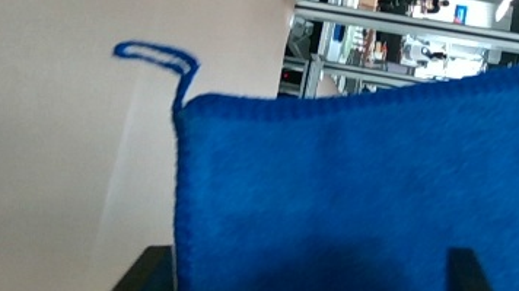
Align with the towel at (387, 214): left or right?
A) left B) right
B)
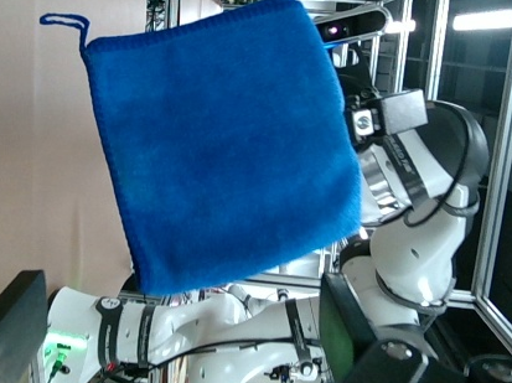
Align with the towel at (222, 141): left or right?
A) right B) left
A)
